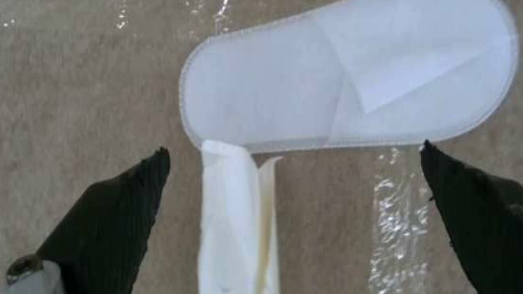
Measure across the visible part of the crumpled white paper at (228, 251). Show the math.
Physical size ≈ 5.5 cm
Edges: (199, 250), (277, 255)
Size in the image = √((277 − 199)² + (255 − 250)²) = 78 px
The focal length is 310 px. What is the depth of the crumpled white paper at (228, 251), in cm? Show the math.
Depth = focal length × physical size / size in the image = 310 × 5.5 / 78 = 21.9 cm
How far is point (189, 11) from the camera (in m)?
0.300
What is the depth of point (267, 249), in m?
0.215
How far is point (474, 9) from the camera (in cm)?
26.0
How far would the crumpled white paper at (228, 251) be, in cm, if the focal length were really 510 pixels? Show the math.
Depth = focal length × physical size / size in the image = 510 × 5.5 / 78 = 36.0 cm
